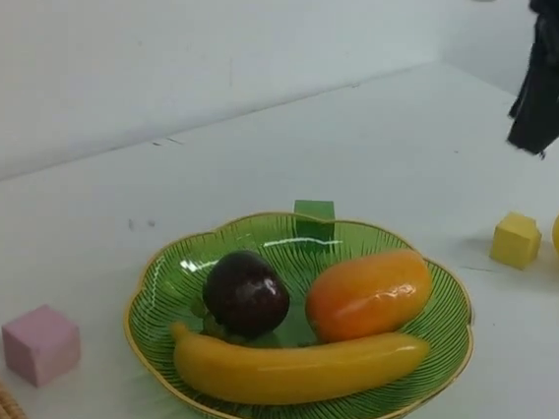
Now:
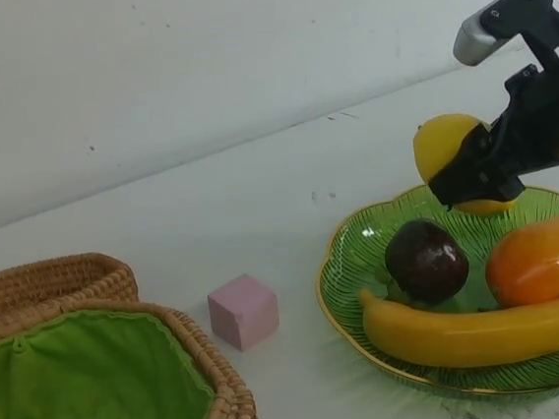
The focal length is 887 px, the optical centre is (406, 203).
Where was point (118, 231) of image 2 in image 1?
out of view
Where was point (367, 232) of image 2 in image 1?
[186, 263]
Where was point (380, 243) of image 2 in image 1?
[199, 275]
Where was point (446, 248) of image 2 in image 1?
[267, 281]
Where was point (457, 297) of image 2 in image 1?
[275, 332]
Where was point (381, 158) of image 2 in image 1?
[208, 188]
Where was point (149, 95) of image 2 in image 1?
out of view
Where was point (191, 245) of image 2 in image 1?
out of view
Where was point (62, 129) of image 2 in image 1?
out of view
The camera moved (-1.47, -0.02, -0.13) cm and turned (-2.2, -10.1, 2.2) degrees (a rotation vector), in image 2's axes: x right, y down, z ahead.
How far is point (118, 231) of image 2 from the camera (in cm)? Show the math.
Match in image 1: out of view, so can't triangulate
Depth ~ 76.0 cm
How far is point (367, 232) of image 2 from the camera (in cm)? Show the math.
Match in image 1: (186, 263)
Lens distortion: small
With the camera's turn undone = (186, 263) rotated by (2.2, 10.1, -2.2) degrees = (349, 233)
Shift in x = 349 - 367 = -18 px
Pixels from centre = 349 - 406 = -57 px
Depth = (focal length * move right - pixels from centre * move ahead) / shift = (887 * (-1.47) - (-57) * (-0.13)) / (-18) = (-1303.89 - 7.41) / (-18) = -1311.3 / (-18) = 72.8 cm
